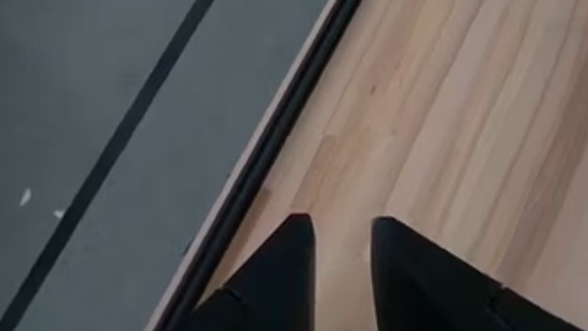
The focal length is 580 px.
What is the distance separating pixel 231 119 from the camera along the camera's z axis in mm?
1748

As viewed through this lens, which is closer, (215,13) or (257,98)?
(257,98)

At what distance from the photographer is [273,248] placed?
3.52 inches

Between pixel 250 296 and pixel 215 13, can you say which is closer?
pixel 250 296

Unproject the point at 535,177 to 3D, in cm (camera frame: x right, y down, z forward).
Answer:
(21.6, 1.1, 51.3)

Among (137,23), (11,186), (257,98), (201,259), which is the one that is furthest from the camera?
(137,23)

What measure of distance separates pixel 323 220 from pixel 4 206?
66.01 inches

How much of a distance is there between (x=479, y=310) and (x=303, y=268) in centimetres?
2.4

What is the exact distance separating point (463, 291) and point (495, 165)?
0.48 m

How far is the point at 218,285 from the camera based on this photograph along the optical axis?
22.72 inches

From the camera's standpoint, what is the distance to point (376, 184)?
1.847 feet

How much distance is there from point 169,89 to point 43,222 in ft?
1.91

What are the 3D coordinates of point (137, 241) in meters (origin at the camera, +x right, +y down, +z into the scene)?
(-0.458, 0.222, 1.677)

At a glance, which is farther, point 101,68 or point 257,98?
point 101,68

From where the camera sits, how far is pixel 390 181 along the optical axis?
559mm

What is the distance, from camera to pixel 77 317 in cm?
163.8

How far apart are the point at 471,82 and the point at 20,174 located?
1.77 m

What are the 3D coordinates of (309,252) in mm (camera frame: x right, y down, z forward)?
(2, 14, 91)

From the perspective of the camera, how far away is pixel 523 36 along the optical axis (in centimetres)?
57.3

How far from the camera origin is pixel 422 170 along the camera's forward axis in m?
0.55

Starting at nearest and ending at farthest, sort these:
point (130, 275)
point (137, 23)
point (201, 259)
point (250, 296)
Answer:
point (250, 296), point (201, 259), point (130, 275), point (137, 23)

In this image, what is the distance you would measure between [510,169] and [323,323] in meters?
0.22

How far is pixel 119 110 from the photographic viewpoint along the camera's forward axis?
1914mm
